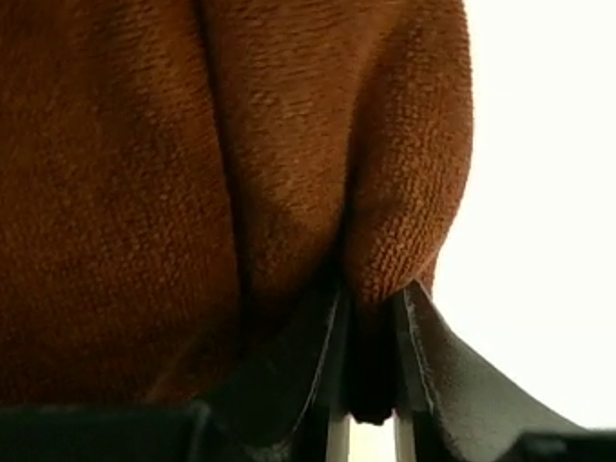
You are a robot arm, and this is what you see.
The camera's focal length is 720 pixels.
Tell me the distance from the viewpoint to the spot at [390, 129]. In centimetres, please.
Approximately 13.2 centimetres.
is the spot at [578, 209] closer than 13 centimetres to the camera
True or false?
False.
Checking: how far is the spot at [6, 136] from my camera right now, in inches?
4.4 inches.
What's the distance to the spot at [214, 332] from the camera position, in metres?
0.134 metres or so.
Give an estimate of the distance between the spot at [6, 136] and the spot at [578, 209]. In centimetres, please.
They're about 21.9 centimetres apart.
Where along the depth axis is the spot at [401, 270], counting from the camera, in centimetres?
Somewhere near 13.2 centimetres.
